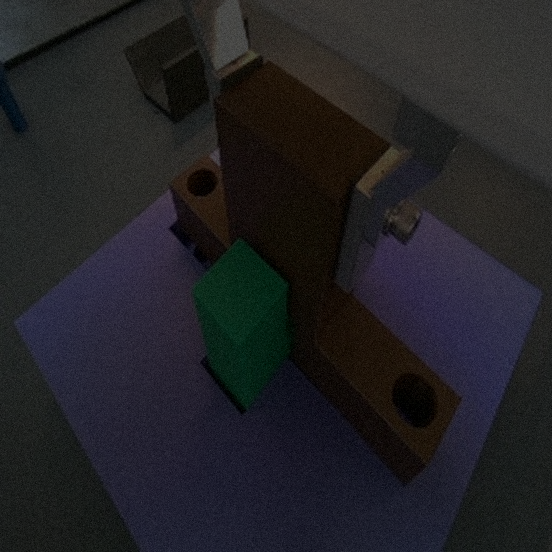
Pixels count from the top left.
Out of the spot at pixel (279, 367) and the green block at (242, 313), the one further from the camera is the spot at pixel (279, 367).
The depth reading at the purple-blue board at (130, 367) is 187 mm.
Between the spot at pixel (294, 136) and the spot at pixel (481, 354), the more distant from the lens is the spot at pixel (481, 354).
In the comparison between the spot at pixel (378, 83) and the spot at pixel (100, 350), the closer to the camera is the spot at pixel (100, 350).
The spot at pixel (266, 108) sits 135 mm from the camera.
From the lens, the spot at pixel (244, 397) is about 166 mm away.
